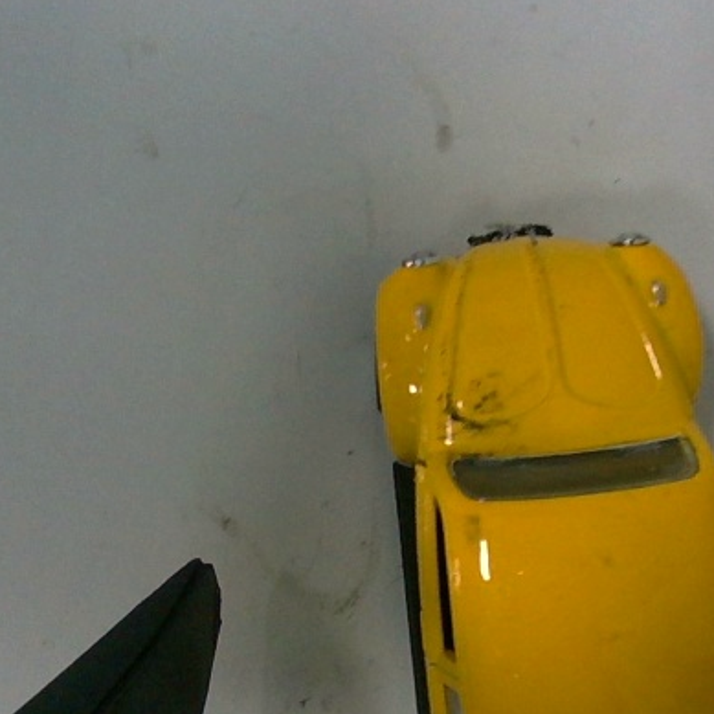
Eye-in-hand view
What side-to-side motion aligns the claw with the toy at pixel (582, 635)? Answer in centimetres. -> Right 1.1 centimetres.
